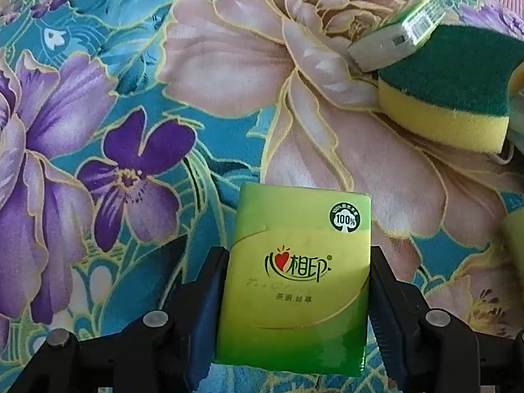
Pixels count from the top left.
If a robot asked for the leftmost of the green tissue pack and the small packet located at (x=398, y=33) picked the green tissue pack, did it make a mistake? Return JSON.
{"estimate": "no"}
In the camera's view, should the gripper head right or left to get from the small packet located at (x=398, y=33) to the green tissue pack? Return JSON.
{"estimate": "left"}
Of the statements the small packet located at (x=398, y=33) is nearer or the green tissue pack is nearer, regarding closeness to the lens, which one holds? Return JSON.
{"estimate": "the green tissue pack is nearer"}
Would it be a mistake to say the small packet located at (x=398, y=33) is farther from the camera than the green tissue pack? Return JSON.
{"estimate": "no"}
If the photo is rotated 90 degrees clockwise, which ends up farther left: the small packet located at (x=398, y=33) or the green tissue pack? Return JSON.
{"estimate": "the green tissue pack"}
